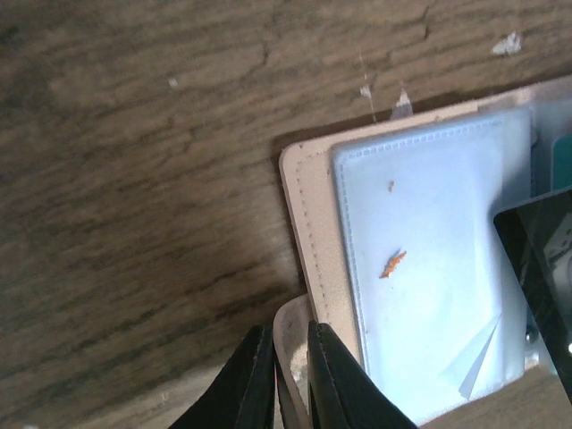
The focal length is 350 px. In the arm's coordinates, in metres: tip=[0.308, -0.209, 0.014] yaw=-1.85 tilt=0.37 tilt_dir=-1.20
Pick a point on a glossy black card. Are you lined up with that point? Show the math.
Glossy black card: at (534, 230)
Spot straight below the gripper: (286, 335)
Gap right in the image ≈ 0.071 m
Gap up in the image ≈ 0.029 m
Image right, in the arm's axes = (cos(yaw), sin(yaw)) = (cos(-1.85), sin(-1.85)) = (-0.276, -0.961)
Image up, in the arm's axes = (-sin(yaw), cos(yaw)) = (0.961, -0.276)
Move = gap right × image right + gap up × image up = 0.071 × (-0.276, -0.961) + 0.029 × (0.961, -0.276) = (0.008, -0.076) m
Goal = tip + move = (0.308, -0.209) + (0.008, -0.076) = (0.316, -0.285) m
Distance to move = √(0.008² + (-0.076)²) = 0.076 m
Lined up (within 0.02 m)? 0.076 ≥ 0.02, so no
